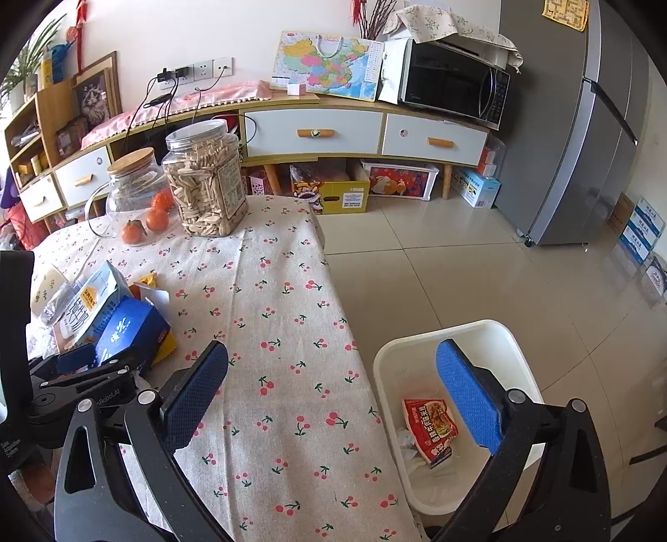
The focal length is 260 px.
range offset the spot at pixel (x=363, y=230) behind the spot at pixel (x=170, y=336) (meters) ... 0.679
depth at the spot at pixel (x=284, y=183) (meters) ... 0.948
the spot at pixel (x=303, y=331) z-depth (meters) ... 0.251
